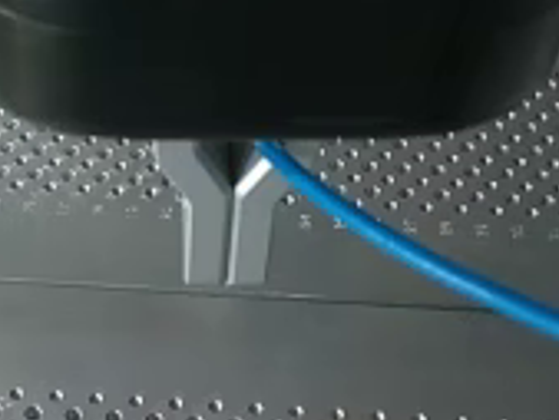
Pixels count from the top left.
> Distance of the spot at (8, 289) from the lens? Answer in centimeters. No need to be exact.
Close to 53 cm.
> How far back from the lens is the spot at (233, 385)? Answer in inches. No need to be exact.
Somewhere near 20 in.
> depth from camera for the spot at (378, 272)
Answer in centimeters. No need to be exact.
Maybe 56 cm.
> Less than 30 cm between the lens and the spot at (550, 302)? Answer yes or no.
no
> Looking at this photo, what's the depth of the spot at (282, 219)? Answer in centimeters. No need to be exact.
Approximately 58 cm.
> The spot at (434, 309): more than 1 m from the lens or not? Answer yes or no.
no
